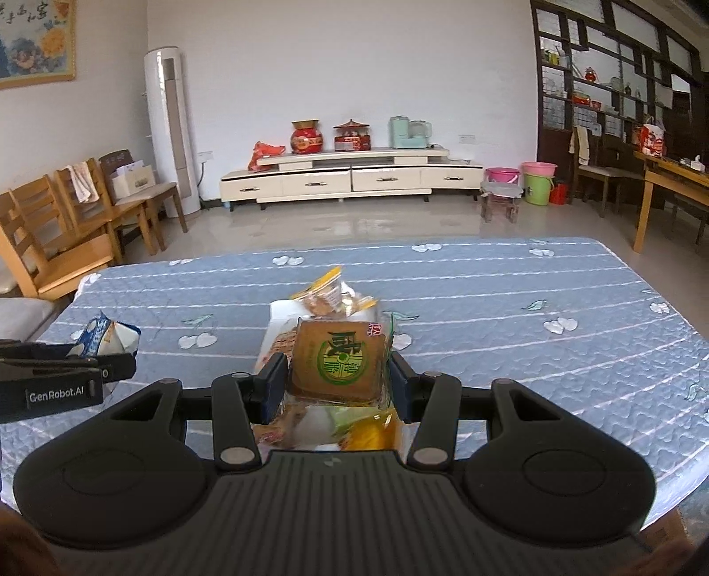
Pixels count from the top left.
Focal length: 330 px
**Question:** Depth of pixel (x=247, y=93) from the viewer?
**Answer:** From where the picture was taken, pixel (x=247, y=93) is about 2.398 metres away.

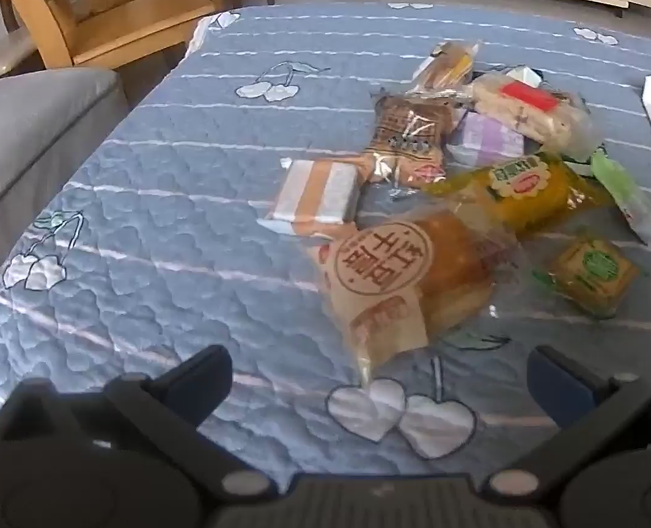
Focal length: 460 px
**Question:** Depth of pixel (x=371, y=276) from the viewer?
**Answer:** From where the picture was taken, pixel (x=371, y=276) is about 0.200 metres away.

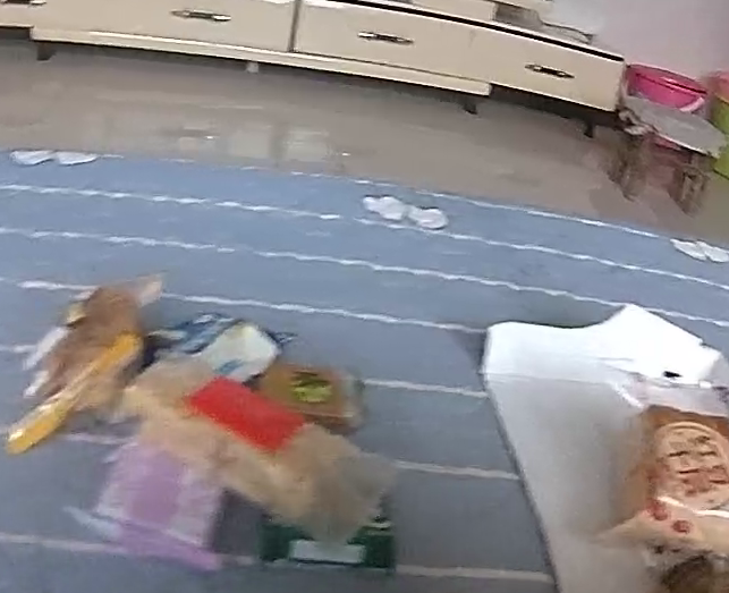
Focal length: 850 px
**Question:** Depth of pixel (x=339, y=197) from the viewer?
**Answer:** From where the picture was taken, pixel (x=339, y=197) is about 0.631 metres away.

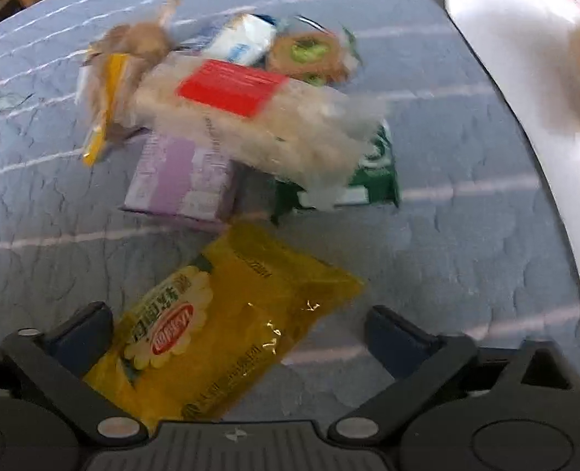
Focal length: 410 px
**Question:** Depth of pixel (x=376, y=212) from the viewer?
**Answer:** From where the picture was taken, pixel (x=376, y=212) is about 0.179 metres away.

